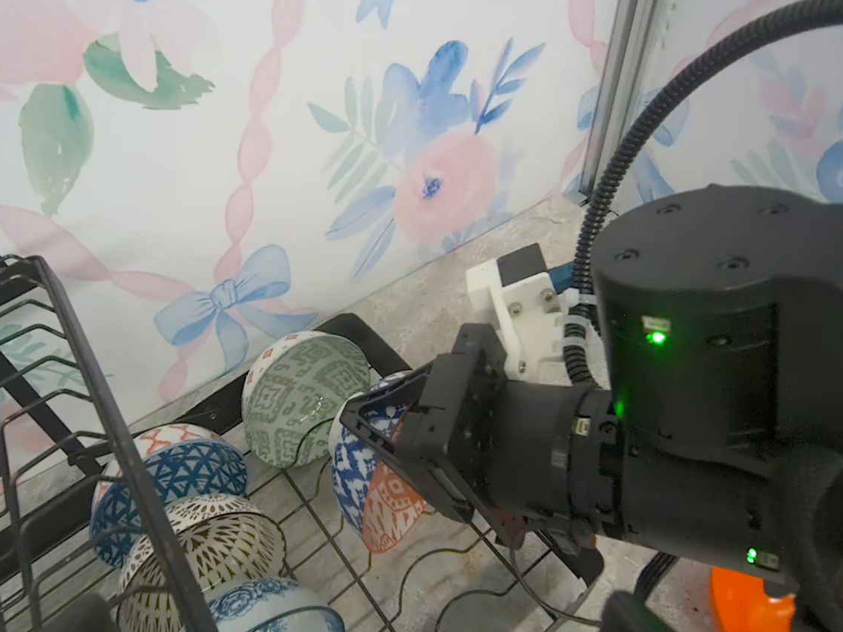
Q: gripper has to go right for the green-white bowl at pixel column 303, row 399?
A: No
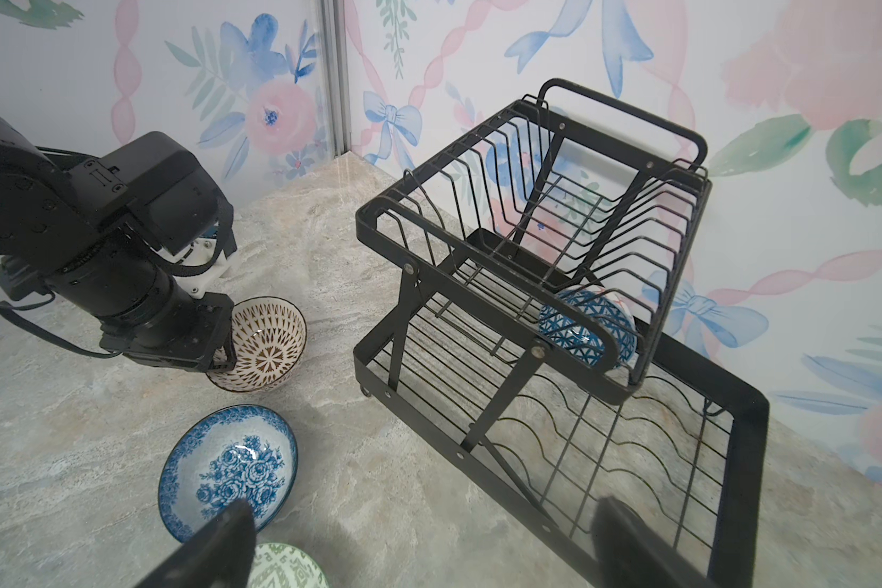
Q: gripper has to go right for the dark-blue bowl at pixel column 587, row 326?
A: Yes
